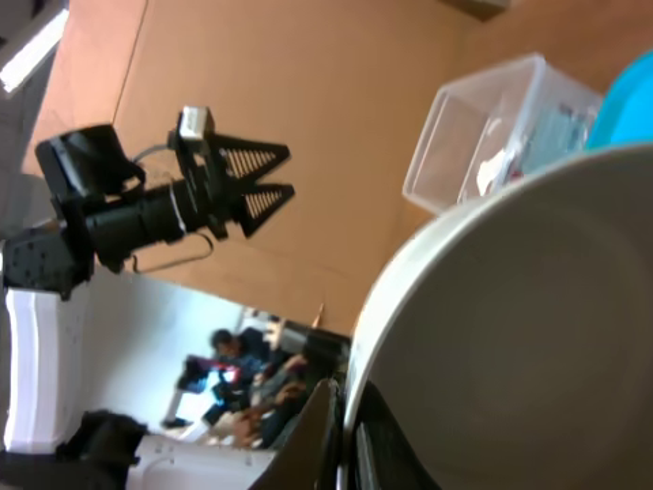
Compare the depth of pixel <148, 59> and pixel <546, 19>. Which is farther? Tell me briefly.
=> My answer is pixel <148, 59>.
Relative to the camera, is pixel <313, 281> farther off than pixel <78, 373>? True or false?
=> True
Pixel <306, 109> — depth? Tell me briefly.
=> I'd say 1010 mm.
